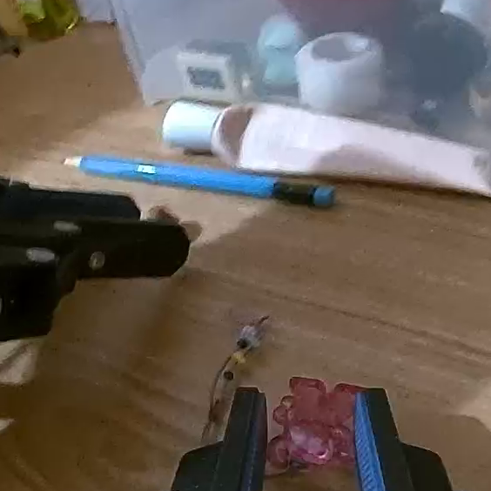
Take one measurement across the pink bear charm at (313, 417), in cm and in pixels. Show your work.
Actual size ≈ 2.2 cm
Opposite edges: (309, 468), (317, 378)
Size in pixels = √((317 - 309)² + (468 - 378)²) = 90 px
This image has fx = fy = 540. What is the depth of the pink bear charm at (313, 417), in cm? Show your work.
Distance from the camera = focal length × actual size / size in pixels = 540 × 2.2 / 90 = 13.2 cm
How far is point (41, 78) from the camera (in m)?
0.336
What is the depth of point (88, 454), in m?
0.141
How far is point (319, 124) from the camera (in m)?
0.216
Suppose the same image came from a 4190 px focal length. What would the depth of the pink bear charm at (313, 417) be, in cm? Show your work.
Distance from the camera = focal length × actual size / size in pixels = 4190 × 2.2 / 90 = 102.4 cm
